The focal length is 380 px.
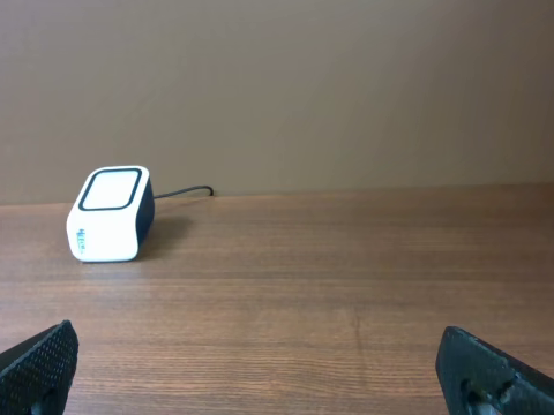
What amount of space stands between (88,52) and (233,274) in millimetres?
395

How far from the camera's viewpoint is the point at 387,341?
335mm

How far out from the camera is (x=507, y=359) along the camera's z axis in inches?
2.98

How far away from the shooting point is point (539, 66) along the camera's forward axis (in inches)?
21.24

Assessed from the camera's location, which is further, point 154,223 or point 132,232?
point 154,223

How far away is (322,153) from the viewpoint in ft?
1.971

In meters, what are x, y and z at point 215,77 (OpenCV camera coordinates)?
(-0.092, -0.192, 0.549)

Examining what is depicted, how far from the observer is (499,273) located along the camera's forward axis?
414 millimetres

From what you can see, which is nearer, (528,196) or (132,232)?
(132,232)

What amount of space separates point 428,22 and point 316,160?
24.4 centimetres

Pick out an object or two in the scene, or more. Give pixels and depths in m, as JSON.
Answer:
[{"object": "plain brown wall", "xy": [353, 81], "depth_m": 0.550}]

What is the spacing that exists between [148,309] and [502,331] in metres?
0.336

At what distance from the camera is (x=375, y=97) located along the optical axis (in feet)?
1.838

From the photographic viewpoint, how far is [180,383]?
0.983 ft

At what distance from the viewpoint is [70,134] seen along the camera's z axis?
0.588 meters

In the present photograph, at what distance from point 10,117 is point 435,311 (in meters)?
0.663

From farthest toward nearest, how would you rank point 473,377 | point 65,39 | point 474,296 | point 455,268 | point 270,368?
point 65,39 → point 455,268 → point 474,296 → point 270,368 → point 473,377

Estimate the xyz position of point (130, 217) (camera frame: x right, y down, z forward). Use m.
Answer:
(-0.178, 0.012, 0.448)
